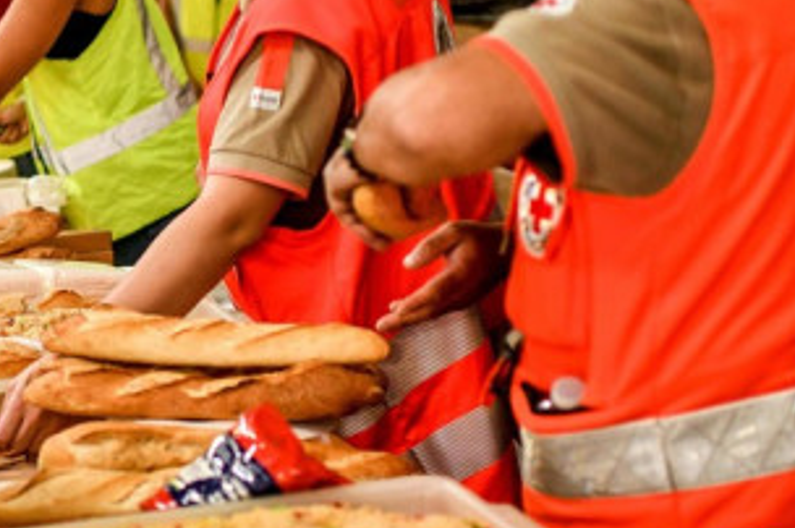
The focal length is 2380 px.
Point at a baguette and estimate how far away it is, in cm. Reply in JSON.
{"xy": [192, 448], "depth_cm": 192.6}
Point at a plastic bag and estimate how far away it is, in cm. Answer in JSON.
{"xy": [247, 466], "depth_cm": 174.7}
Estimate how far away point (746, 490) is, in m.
1.715
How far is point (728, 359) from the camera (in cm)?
169.4
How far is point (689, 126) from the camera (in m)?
1.658
